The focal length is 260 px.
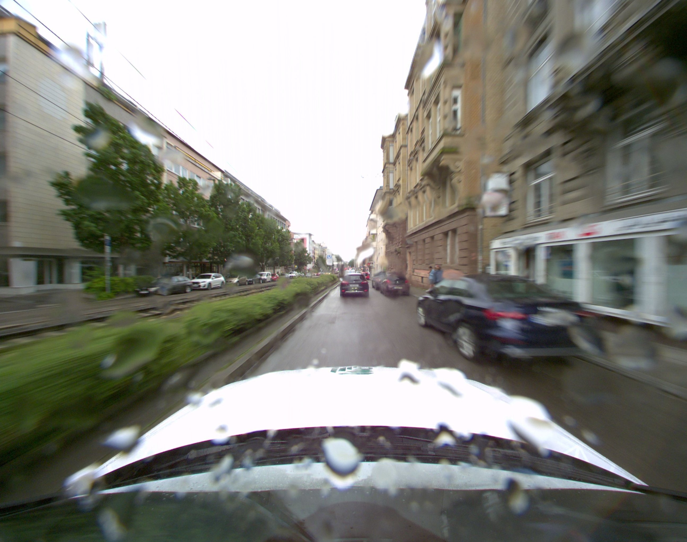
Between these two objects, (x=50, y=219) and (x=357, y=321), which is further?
(x=50, y=219)

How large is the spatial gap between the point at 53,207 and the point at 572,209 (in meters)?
28.4

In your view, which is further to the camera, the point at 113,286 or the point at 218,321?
the point at 113,286

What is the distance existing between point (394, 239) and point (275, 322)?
1108 inches

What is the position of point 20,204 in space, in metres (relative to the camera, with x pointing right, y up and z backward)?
(-20.29, 3.96, -15.92)

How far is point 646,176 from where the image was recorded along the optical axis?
513 centimetres

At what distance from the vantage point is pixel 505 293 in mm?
4195

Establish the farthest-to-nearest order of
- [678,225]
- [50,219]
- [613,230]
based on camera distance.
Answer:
1. [50,219]
2. [613,230]
3. [678,225]

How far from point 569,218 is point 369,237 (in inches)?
2887

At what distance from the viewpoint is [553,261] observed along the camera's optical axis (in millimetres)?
7294

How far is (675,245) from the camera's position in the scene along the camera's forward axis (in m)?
4.56

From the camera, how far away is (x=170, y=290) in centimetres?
1937

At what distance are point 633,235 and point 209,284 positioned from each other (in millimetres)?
27749

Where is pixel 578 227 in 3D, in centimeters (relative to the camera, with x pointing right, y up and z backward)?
(542, 97, -606)

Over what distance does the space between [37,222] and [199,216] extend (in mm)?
11211

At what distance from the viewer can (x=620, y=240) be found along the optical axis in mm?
5484

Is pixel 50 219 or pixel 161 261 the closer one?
pixel 50 219

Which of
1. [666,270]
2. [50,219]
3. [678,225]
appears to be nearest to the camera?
[678,225]

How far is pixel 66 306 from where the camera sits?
13.9m

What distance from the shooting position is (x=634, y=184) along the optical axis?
6.14 m

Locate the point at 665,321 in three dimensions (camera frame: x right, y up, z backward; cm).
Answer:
(549, -90, -445)

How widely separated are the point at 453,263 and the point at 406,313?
6981 millimetres

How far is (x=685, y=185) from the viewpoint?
443 centimetres
